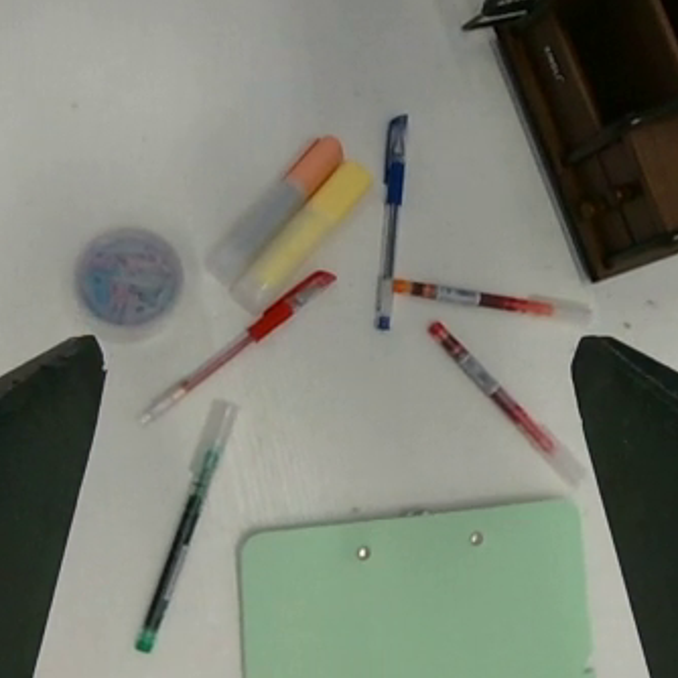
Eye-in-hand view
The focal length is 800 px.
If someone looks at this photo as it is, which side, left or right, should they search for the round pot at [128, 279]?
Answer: left
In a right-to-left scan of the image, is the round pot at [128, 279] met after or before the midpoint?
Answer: after
